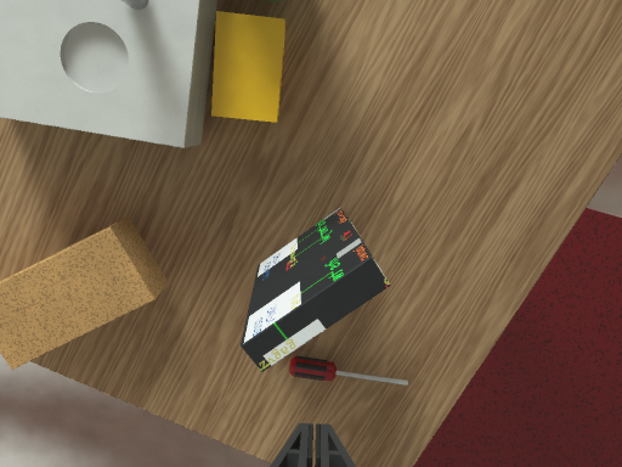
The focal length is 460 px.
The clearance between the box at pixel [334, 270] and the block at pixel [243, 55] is 9 centimetres.
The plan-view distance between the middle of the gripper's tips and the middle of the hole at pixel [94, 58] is 20 centimetres.
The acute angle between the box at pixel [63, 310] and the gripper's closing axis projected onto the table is 27 degrees.
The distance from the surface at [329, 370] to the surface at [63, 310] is 24 centimetres.
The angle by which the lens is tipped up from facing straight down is 14 degrees.
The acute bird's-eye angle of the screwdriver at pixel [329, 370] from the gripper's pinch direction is 10 degrees.
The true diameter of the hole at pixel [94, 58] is 5 centimetres.
